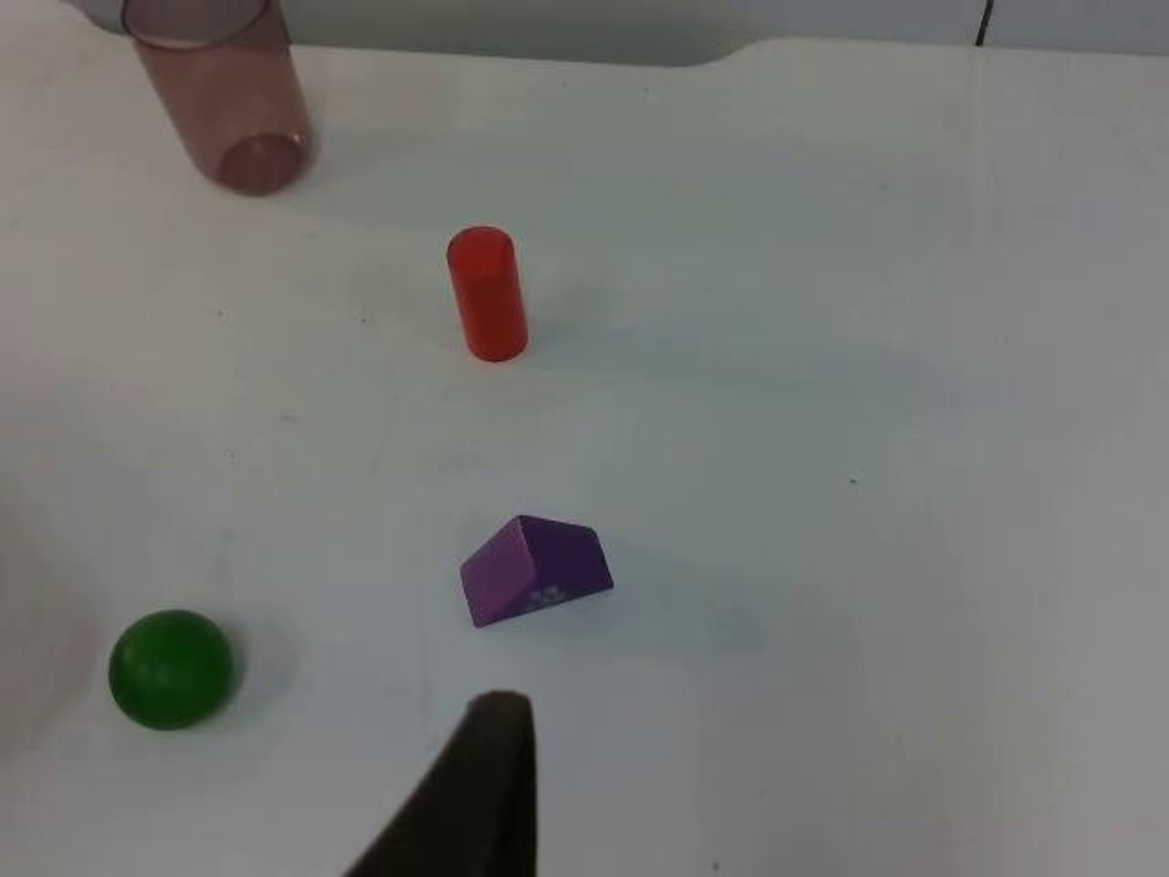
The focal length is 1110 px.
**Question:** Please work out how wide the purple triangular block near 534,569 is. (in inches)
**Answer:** 1.5 in.

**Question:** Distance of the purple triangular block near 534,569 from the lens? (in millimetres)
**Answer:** 421 mm.

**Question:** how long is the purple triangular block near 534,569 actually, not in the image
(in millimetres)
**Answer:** 58 mm.

